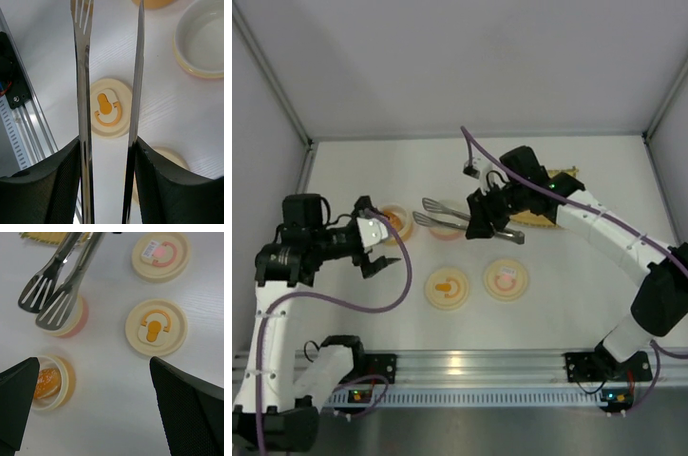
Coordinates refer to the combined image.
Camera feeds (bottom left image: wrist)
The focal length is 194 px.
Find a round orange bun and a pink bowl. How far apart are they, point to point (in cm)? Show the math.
Round orange bun: at (45, 383), depth ≈ 38.2 cm
Pink bowl: at (73, 321), depth ≈ 39.8 cm
Offset in the image plane ≈ 13.5 cm
Depth offset = 39.8 − 38.2 = 1.6 cm
Distance = √(offset in the image plane² + depth offset²) = √(13.5² + 1.6²) = 13.6 cm
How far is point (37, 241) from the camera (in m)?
0.541
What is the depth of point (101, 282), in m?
0.448
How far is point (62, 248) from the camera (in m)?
0.238
